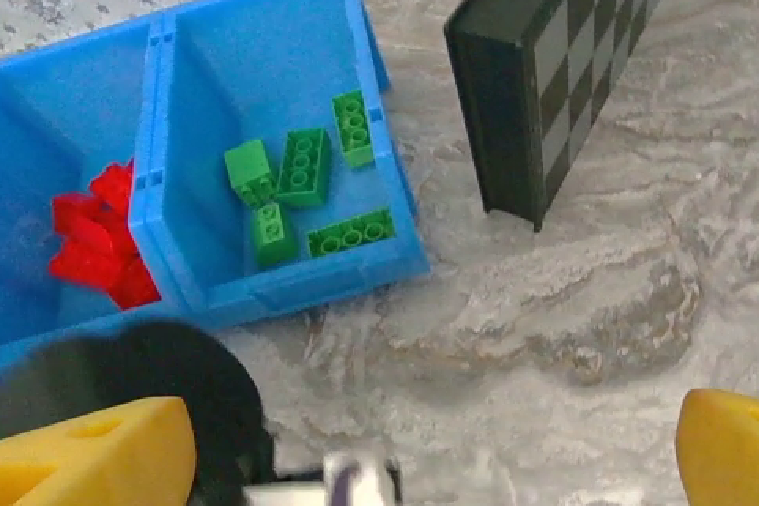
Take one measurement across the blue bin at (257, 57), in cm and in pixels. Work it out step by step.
Physical size ≈ 15.9 cm
Edges: (138, 185), (385, 115)
Size in pixels = √((385 - 138)² + (185 - 115)²) = 257 px
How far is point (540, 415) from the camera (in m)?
0.366
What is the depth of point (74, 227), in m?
0.476
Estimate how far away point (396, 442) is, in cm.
37.4
